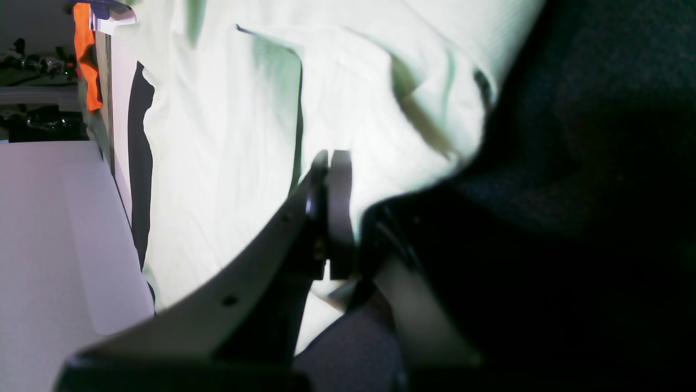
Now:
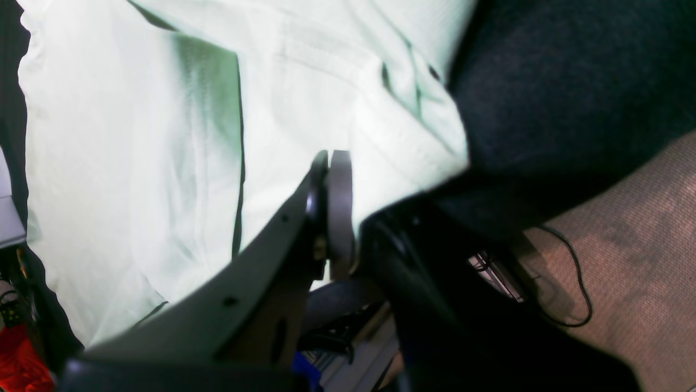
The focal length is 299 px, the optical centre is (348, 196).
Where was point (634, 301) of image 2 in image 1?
out of view
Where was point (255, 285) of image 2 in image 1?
on the gripper
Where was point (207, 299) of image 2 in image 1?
on the gripper
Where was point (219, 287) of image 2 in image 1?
on the gripper
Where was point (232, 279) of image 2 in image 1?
on the gripper
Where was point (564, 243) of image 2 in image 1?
out of view
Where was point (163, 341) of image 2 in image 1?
on the gripper
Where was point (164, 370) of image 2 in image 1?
on the gripper
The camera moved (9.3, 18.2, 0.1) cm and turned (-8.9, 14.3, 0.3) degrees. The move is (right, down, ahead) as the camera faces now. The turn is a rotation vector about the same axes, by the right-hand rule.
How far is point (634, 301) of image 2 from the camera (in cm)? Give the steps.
Match in image 1: out of view, so can't triangulate
Depth by eye ≈ 67.8 cm
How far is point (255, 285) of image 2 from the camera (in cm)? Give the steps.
Match in image 1: it moves with the camera, so can't triangulate
Depth by eye ≈ 6.1 cm
